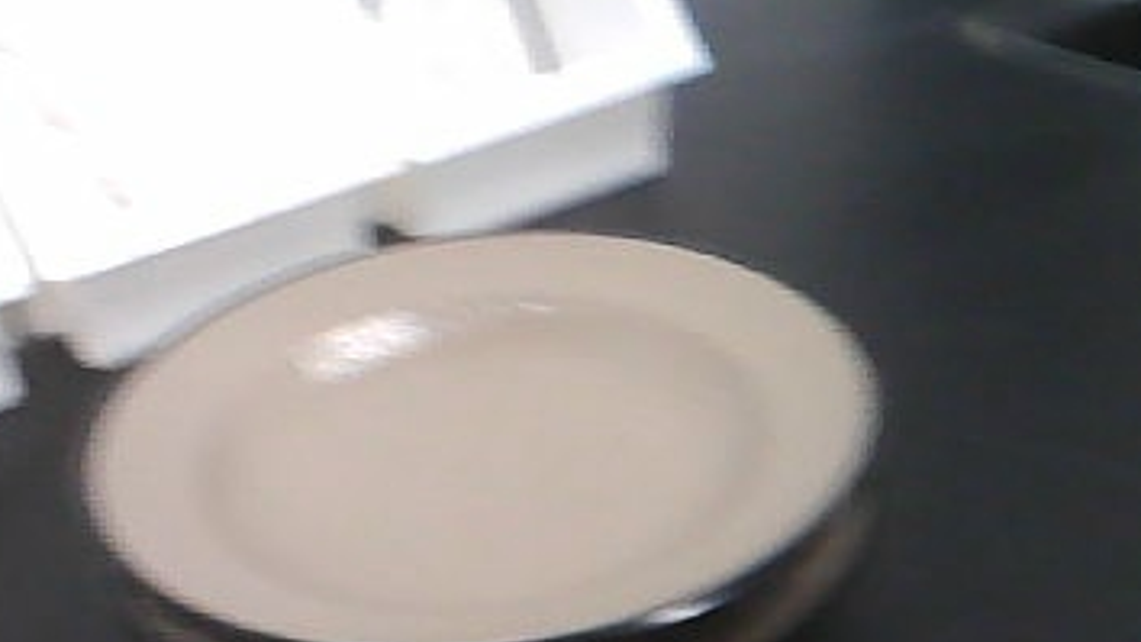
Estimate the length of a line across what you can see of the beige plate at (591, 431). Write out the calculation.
Physical span ≈ 22.2 cm
Endpoints: (88, 490), (875, 399)
Apparent span = √((875 − 88)² + (490 − 399)²) = 792 px
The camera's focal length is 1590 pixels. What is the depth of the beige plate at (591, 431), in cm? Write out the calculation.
Distance from the camera = focal length × physical span / apparent span = 1590 × 22.2 / 792 = 44.6 cm
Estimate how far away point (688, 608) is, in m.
0.372
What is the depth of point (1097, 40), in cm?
87.1
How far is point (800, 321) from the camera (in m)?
0.484
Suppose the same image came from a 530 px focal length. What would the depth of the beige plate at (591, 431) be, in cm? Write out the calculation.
Distance from the camera = focal length × physical span / apparent span = 530 × 22.2 / 792 = 14.9 cm
